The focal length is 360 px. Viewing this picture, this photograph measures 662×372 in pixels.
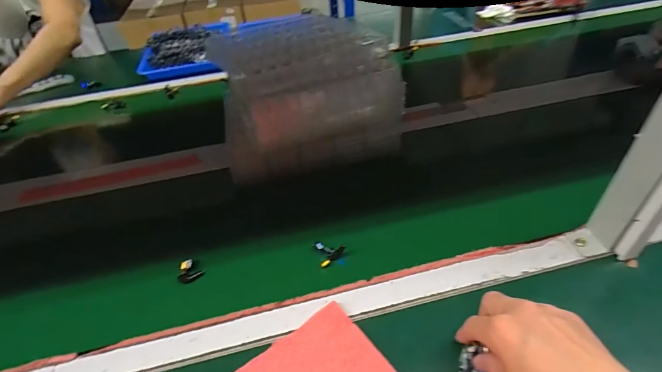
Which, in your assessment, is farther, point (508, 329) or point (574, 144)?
point (574, 144)

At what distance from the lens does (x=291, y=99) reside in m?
0.54

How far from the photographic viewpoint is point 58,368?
0.41m

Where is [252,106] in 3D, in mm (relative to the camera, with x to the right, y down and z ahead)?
(-116, -119, 537)

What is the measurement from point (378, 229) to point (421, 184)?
21.44 inches

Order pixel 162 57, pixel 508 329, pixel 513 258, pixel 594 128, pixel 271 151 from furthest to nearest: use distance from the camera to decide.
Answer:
1. pixel 162 57
2. pixel 594 128
3. pixel 271 151
4. pixel 513 258
5. pixel 508 329

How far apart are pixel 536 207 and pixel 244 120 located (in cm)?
44.3

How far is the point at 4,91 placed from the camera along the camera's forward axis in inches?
33.60

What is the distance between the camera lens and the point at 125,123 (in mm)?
1230

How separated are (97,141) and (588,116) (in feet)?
4.91

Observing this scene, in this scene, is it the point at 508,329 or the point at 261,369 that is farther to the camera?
the point at 261,369

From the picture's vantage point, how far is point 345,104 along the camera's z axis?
0.57 m

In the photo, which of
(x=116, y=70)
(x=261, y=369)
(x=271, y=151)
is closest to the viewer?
(x=261, y=369)

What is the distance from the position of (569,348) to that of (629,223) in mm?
239

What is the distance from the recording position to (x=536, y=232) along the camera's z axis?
0.50 meters

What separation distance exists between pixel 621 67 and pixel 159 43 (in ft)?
3.84

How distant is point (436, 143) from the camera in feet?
3.32

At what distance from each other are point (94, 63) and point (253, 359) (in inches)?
48.96

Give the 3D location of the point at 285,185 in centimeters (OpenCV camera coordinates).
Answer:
(-7.9, -0.2, 62.0)

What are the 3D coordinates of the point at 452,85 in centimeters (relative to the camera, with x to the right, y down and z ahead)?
(47.1, -38.9, 139.8)

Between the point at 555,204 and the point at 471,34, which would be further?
the point at 471,34

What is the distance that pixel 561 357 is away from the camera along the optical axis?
27.0cm

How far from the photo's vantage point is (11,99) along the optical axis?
34.60 inches
